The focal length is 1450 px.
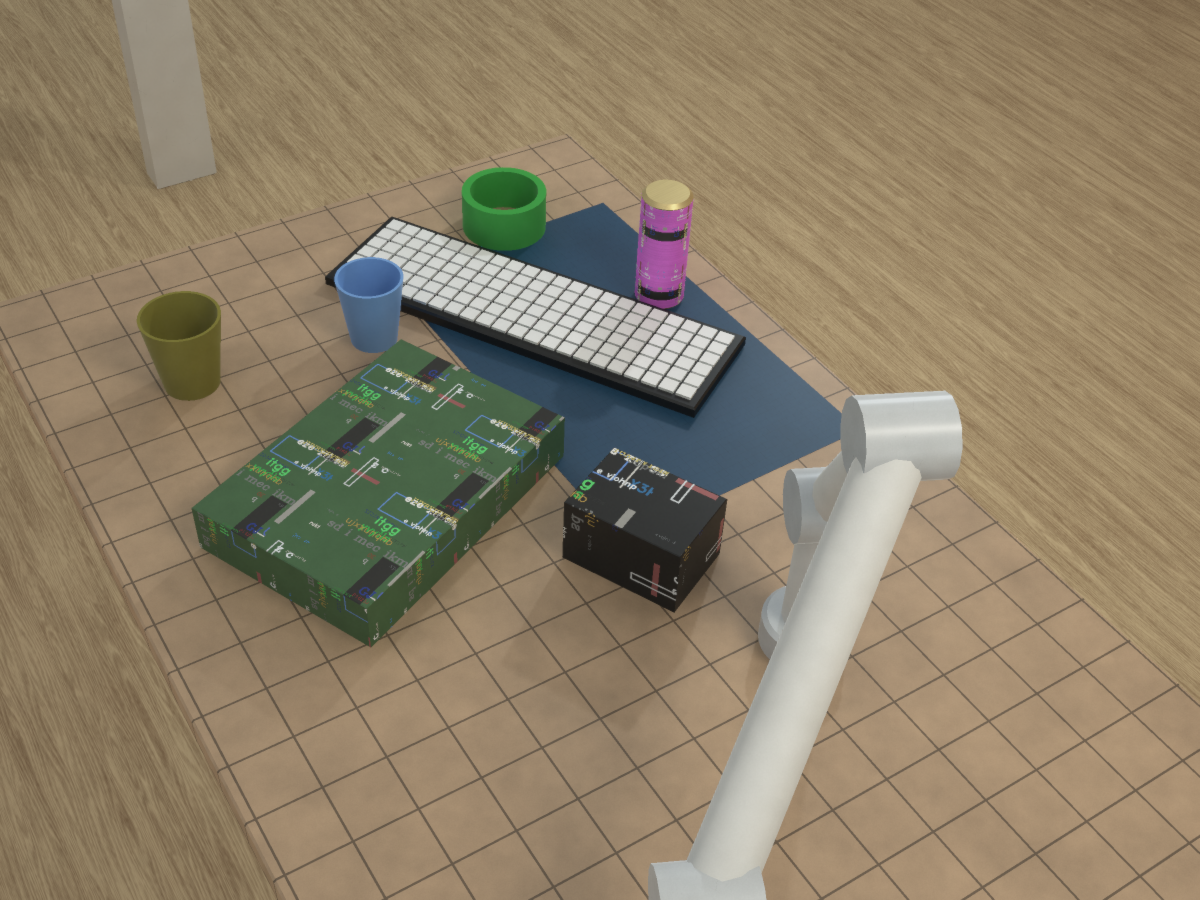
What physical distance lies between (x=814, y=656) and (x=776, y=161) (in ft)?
8.607

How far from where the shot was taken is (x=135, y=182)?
320.4cm

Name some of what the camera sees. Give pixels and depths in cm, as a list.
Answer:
- cup [189,357]: 137.0 cm
- can [663,243]: 148.5 cm

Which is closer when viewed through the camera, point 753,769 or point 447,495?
point 753,769

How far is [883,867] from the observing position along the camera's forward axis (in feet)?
3.527

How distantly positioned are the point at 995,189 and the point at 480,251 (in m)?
2.062

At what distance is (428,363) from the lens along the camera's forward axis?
139.1 centimetres

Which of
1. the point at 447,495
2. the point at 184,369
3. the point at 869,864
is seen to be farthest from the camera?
the point at 184,369

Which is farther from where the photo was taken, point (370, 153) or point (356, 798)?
point (370, 153)

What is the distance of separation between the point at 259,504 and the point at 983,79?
115.28 inches

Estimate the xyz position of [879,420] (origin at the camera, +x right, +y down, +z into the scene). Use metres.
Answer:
(0.176, -0.019, 0.914)

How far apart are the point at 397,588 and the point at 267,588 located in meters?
0.127

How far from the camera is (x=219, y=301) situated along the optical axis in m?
1.530

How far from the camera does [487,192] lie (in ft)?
5.430

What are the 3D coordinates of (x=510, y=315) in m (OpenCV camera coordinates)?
(-0.093, -0.140, 1.504)

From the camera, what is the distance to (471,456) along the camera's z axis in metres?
1.300

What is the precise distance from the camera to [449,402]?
1351 millimetres

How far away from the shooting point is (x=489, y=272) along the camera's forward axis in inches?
61.28
